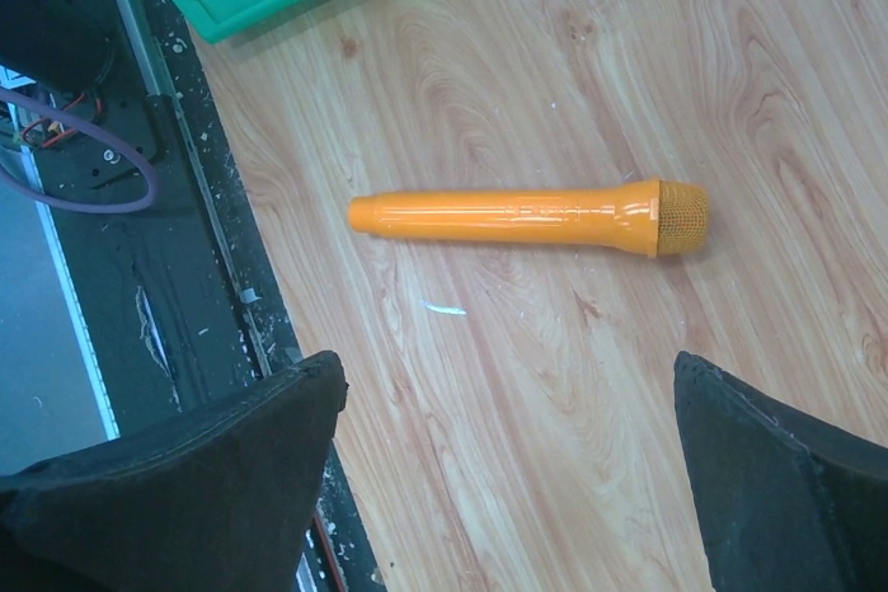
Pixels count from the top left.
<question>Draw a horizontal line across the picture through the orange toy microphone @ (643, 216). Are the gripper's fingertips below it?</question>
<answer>yes</answer>
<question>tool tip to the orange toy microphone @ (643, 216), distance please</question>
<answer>19.9 centimetres</answer>
